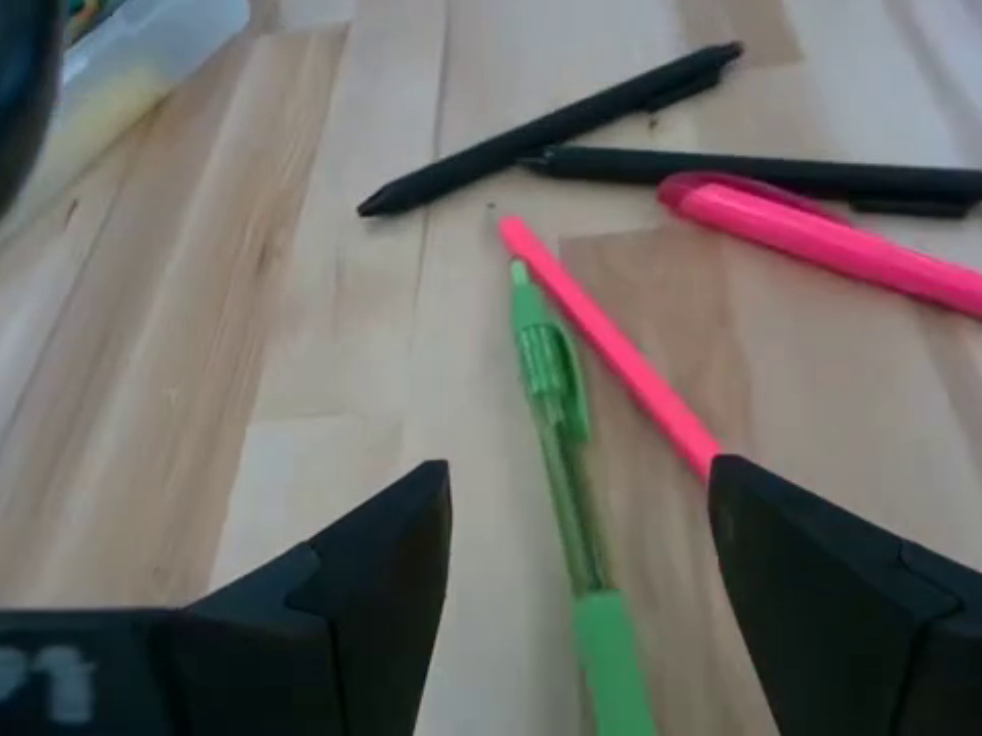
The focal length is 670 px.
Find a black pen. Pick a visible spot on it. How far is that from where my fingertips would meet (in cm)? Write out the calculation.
Where the fingertips would meet: at (587, 491), depth ≈ 11.0 cm
Black pen: at (688, 74), depth ≈ 22.7 cm
Ahead = object depth - fingertip depth = 22.7 - 11.0 = 11.7 cm
Right of the fingertips ≈ 4.6 cm
Down from the fingertips ≈ -12.3 cm
Distance = √(ahead² + right² + down²) = √(11.7² + 4.6² + (-12.3)²) = 17.6 cm
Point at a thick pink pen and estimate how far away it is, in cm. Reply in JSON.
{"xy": [764, 215], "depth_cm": 18.4}
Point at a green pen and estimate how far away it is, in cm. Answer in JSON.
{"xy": [547, 348], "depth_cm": 17.2}
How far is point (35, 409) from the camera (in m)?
0.195
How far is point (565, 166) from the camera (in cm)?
21.4
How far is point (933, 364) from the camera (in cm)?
16.2
